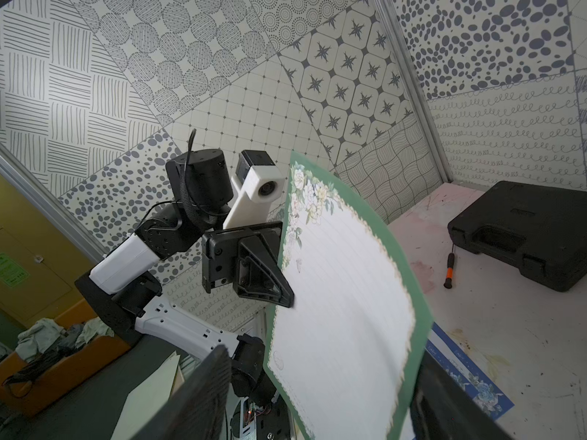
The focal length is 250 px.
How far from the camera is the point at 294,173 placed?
20.1 centimetres

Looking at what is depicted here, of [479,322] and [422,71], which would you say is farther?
[422,71]

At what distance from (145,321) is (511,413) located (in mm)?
596

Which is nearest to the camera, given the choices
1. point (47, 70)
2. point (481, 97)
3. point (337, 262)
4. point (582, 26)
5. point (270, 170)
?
point (337, 262)

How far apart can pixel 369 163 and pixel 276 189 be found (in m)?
0.61

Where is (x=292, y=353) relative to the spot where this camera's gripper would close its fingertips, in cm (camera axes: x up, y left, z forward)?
(-7.4, 0.8, 15.1)

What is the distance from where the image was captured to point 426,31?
1.956ft

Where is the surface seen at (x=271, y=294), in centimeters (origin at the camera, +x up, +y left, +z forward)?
(-6.9, 2.1, 24.9)

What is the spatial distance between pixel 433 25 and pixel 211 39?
1.804 feet

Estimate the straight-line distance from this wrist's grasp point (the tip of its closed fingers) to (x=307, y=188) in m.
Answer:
0.12

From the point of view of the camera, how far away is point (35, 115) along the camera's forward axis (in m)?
0.62

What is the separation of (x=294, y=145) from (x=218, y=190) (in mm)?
461

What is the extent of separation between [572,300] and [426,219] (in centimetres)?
37.7

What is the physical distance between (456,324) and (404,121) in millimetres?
585

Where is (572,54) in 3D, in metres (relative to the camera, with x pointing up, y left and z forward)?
(0.255, -0.463, 0.366)

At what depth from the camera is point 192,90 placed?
653 millimetres

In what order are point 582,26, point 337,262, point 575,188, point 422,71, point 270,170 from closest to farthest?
1. point 337,262
2. point 270,170
3. point 582,26
4. point 575,188
5. point 422,71

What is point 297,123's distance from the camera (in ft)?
2.35

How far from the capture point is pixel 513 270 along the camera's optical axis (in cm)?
45.3

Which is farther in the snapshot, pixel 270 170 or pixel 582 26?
pixel 582 26

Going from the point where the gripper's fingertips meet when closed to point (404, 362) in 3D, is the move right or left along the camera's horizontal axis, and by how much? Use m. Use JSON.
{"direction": "right", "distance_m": 0.035}

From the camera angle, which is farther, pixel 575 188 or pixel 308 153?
pixel 308 153

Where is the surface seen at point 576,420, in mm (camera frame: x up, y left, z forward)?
(-230, -347, 279)

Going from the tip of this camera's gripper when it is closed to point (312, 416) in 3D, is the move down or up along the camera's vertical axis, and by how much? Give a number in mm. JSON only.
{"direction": "down", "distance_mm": 119}

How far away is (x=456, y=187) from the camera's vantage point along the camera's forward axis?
74.7 cm

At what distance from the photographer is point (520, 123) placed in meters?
0.50

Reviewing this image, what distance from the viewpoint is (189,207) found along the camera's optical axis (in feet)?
1.07
